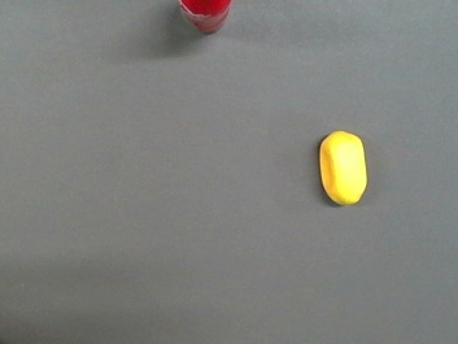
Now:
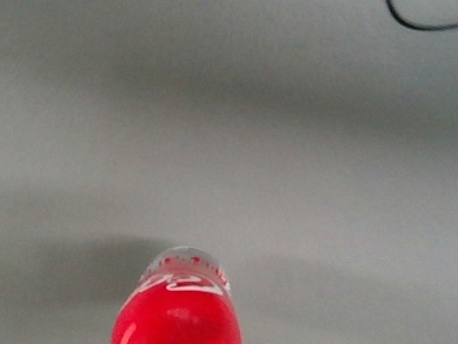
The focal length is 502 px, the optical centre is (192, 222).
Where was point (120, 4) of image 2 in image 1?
out of view
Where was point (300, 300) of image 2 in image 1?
[275, 44]
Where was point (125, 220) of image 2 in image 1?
[137, 9]
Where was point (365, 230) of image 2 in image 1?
out of view
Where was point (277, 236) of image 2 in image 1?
out of view
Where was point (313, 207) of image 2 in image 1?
out of view
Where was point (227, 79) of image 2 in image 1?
out of view
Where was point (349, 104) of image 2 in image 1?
out of view
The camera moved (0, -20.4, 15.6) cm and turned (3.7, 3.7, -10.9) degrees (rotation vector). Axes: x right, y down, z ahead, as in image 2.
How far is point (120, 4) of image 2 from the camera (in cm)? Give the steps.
In image 1: out of view, so can't triangulate
Estimated depth ≈ 36.6 cm
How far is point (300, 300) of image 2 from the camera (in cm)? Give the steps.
In image 1: (275, 44)
Lens distortion: small
With the camera's turn undone = (275, 44) rotated by (-3.7, -3.7, 10.9) degrees = (269, 96)
Parallax in y = 96 − 300 = -204 px
Pixels from centre = 96 − 222 = -126 px
Depth = (focal length × move down − pixels from centre × move ahead) ÷ parallax = (502 × (-20.4) − (-126) × 15.6) ÷ (-204) = (-10240.8 − (-1965.6)) ÷ (-204) = -8275.2 ÷ (-204) = 40.6 cm
